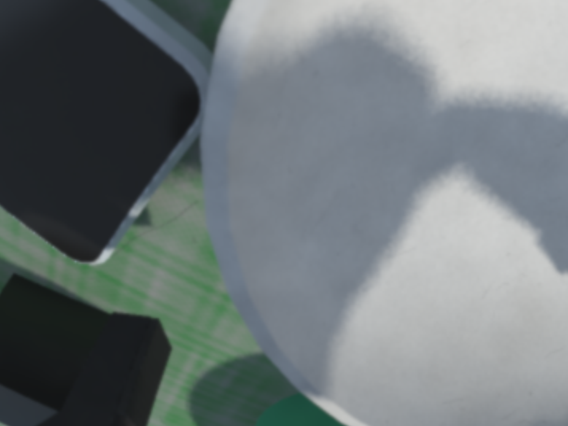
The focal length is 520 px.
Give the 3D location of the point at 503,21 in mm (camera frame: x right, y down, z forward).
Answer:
(33, -30, 72)

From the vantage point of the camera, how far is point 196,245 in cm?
12.4

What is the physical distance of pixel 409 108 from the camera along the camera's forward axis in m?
0.080

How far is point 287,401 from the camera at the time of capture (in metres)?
0.161

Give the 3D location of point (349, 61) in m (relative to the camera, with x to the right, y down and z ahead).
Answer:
(0.008, -0.020, 0.068)

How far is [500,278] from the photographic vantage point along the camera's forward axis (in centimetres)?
10.1

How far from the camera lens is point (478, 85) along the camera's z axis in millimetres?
80

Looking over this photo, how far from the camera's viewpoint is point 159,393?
0.589 feet

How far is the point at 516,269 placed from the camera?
0.101 m

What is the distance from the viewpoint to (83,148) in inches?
4.02

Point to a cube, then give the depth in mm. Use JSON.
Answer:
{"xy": [29, 352], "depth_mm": 135}
